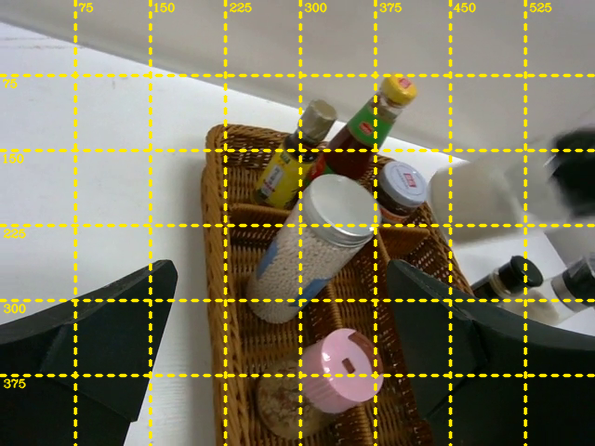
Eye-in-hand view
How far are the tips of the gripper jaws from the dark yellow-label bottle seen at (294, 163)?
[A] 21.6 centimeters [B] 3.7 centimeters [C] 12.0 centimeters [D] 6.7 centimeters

[A] 21.6 centimeters

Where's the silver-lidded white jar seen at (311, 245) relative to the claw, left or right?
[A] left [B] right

[B] right

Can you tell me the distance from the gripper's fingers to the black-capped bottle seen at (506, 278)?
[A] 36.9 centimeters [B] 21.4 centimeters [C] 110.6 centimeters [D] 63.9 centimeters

[A] 36.9 centimeters

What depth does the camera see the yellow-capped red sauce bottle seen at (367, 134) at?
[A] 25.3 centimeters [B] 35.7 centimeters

[B] 35.7 centimeters

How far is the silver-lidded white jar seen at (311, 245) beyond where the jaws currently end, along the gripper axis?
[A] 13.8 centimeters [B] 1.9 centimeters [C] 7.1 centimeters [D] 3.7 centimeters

[C] 7.1 centimeters

